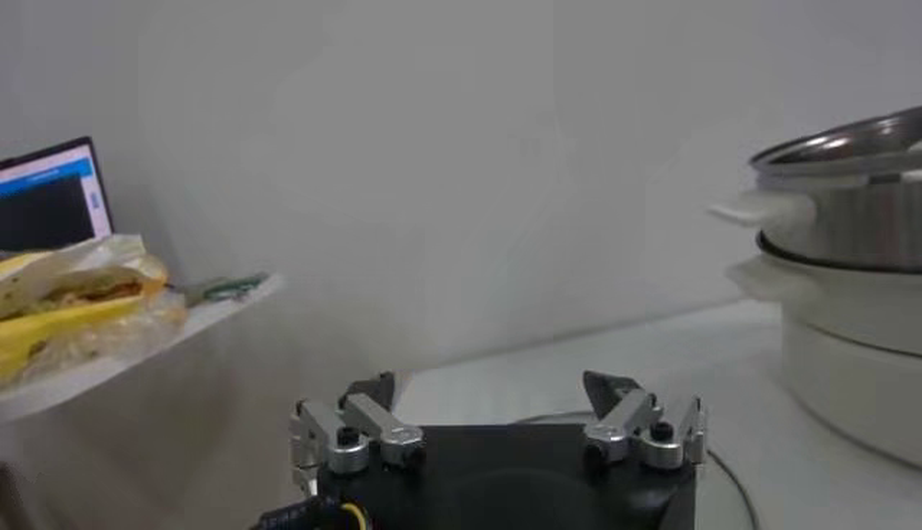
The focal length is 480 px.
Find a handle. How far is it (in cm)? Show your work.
Position in the image: (759, 209)
Edge pixels: (709, 208), (816, 208)
Size in the image = 816 − 709 = 107 px
Physical size ≈ 7.7 cm
Depth = focal length × physical size ÷ size in the image = 480 × 7.7 ÷ 107 = 34.5 cm
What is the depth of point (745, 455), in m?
0.375
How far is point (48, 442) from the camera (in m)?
0.874
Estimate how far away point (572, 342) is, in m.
0.679
